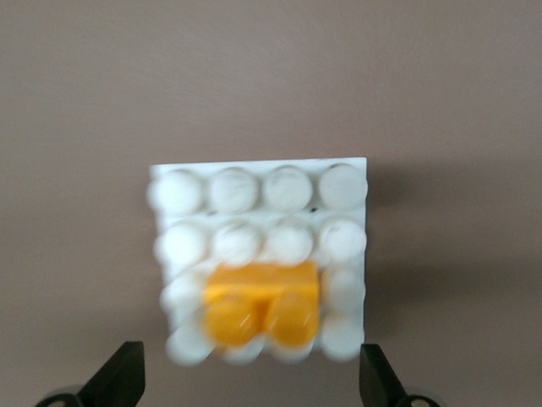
Can you measure the spot at column 228, row 8 to the yellow block at column 261, row 302?
A. 30.7 cm B. 56.4 cm C. 16.7 cm
=> C
Is distance camera to the yellow block at column 261, row 302 smaller than 47 cm?
A. No B. Yes
=> B
Give me the range from the camera to the spot at column 56, row 43.
A. 21.7 cm B. 36.1 cm
=> A
how far away is the spot at column 450, row 71 from the camera in this shot
A. 12.4 cm B. 21.4 cm C. 7.2 cm D. 36.8 cm
=> B
What distance separates the spot at column 44, row 50 from the camera?
A. 21.7 cm B. 44.8 cm
=> A
How much is the distance from the spot at column 44, row 50 to the spot at column 292, row 199?
A. 8.1 cm B. 3.8 cm C. 35.7 cm D. 17.0 cm
=> D
Estimate how far the spot at column 501, row 223 lies from the spot at column 74, row 196 in the physical scene.
A. 8.1 cm B. 27.6 cm C. 14.9 cm
=> B
